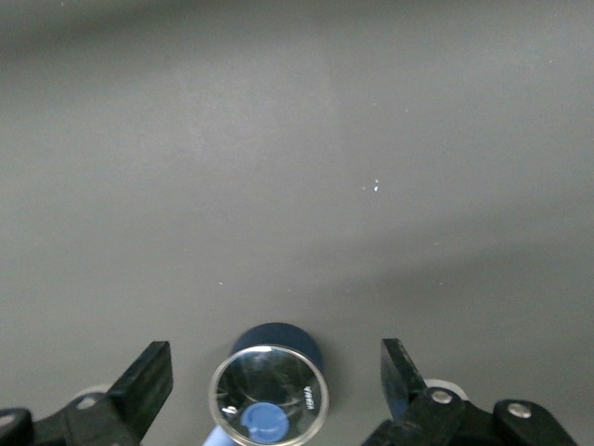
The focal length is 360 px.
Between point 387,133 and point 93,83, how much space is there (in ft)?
1.447

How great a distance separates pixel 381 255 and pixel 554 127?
12.21 inches

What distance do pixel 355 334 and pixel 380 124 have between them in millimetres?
333

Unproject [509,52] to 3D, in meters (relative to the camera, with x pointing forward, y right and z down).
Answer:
(0.501, 0.294, -0.245)

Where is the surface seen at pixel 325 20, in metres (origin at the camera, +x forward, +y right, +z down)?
(0.502, 0.036, -0.289)

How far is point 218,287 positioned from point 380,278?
0.847 feet

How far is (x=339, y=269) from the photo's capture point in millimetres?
567

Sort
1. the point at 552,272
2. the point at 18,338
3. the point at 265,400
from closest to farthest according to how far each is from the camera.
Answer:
1. the point at 265,400
2. the point at 552,272
3. the point at 18,338

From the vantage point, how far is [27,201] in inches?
22.19

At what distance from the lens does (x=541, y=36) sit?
496mm

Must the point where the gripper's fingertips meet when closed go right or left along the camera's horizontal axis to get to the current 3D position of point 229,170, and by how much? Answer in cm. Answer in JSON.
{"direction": "left", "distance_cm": 9.6}

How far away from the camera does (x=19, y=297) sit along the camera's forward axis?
0.594 m

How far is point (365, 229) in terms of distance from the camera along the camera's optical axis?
55.4 centimetres

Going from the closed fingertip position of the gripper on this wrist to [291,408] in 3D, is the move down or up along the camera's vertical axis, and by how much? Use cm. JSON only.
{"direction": "down", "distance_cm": 19.5}

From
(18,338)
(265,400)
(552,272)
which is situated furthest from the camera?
(18,338)

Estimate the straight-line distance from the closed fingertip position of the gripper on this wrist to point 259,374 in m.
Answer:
0.403

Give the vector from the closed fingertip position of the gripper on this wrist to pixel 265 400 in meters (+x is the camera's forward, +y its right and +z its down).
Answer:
(0.350, -0.039, 0.188)

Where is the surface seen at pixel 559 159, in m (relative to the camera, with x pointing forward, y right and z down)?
(0.525, 0.382, -0.100)

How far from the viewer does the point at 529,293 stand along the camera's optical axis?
0.563 meters

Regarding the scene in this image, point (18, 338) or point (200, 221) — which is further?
point (18, 338)

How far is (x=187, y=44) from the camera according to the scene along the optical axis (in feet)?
1.686

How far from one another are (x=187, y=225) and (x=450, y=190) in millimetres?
407

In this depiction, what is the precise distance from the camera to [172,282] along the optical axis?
0.581 meters

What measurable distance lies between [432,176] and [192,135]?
36.3 centimetres

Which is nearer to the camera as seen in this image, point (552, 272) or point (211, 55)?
point (211, 55)

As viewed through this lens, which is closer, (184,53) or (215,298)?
(184,53)

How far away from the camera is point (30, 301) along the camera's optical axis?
1.952 ft
